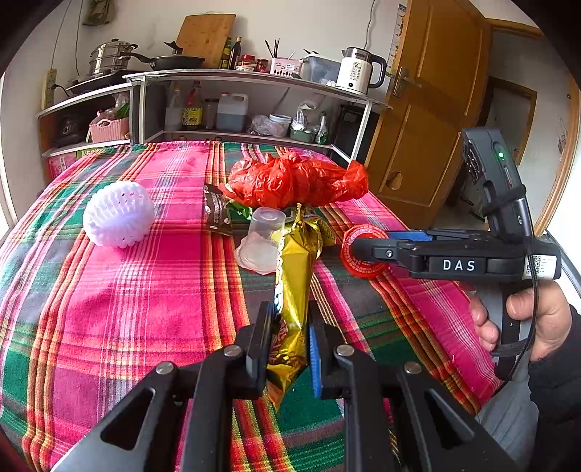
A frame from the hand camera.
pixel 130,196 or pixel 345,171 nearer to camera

That's pixel 130,196.

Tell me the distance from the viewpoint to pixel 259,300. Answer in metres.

The depth is 0.154 m.

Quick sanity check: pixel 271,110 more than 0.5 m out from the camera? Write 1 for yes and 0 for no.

1

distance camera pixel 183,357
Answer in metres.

Approximately 0.110 m.

